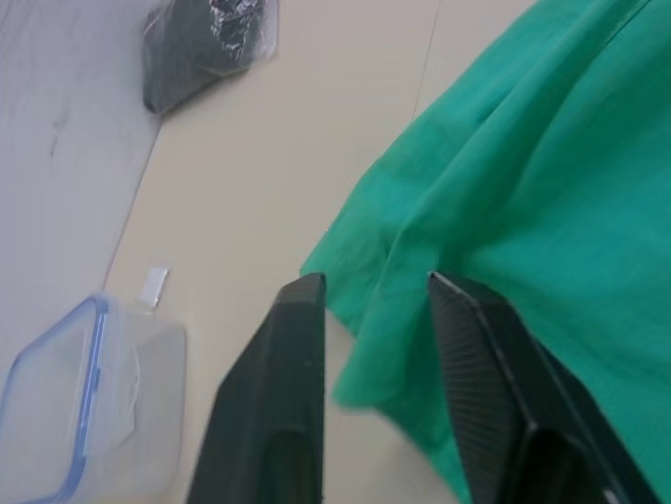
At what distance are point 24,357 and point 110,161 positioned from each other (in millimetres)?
226

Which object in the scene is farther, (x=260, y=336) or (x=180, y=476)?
(x=180, y=476)

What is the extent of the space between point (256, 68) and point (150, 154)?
0.563ft

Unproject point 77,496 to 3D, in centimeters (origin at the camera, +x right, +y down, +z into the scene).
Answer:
(-15.5, 14.7, 26.8)

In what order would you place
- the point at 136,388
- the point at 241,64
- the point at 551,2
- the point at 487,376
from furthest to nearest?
the point at 241,64
the point at 136,388
the point at 551,2
the point at 487,376

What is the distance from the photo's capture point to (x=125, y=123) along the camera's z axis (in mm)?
514

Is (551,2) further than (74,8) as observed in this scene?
No

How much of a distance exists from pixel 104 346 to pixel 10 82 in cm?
32.0

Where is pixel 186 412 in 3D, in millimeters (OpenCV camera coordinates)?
(-107, 114, 323)

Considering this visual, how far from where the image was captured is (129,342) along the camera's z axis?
1.025ft

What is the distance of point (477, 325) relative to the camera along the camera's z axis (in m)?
0.071

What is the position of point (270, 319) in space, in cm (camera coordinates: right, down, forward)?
(-1.1, 1.1, 7.4)

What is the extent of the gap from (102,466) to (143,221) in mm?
323

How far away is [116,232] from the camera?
0.520 meters

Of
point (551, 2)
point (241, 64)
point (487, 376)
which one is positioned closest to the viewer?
point (487, 376)

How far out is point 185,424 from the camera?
0.318m

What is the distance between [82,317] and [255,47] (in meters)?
0.283

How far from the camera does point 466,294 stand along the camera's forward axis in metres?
0.080

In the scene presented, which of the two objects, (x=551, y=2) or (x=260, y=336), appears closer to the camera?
(x=260, y=336)

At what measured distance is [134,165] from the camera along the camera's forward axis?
0.525 metres

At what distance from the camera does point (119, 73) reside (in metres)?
0.502

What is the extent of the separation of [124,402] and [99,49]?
1.295ft

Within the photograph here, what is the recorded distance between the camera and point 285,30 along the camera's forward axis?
0.436 meters
